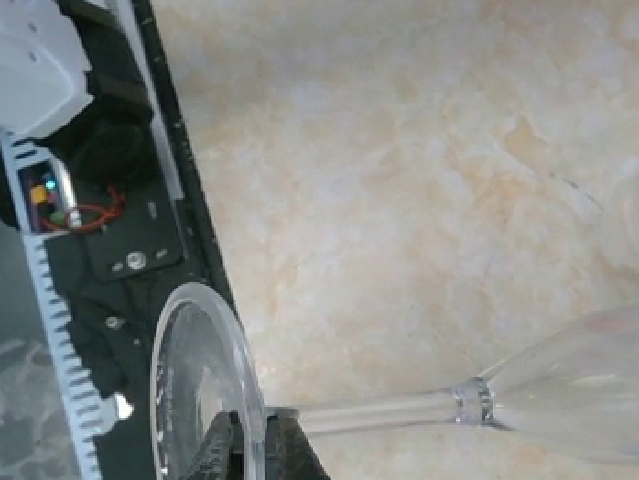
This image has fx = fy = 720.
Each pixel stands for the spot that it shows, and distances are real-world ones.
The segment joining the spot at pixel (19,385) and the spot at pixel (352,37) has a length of 0.370 meters.
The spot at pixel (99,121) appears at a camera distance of 0.427 meters.
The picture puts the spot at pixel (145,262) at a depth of 0.533 meters.
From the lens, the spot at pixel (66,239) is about 0.543 meters away.
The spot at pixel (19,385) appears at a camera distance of 0.523 meters.
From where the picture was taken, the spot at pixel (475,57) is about 0.574 meters away.
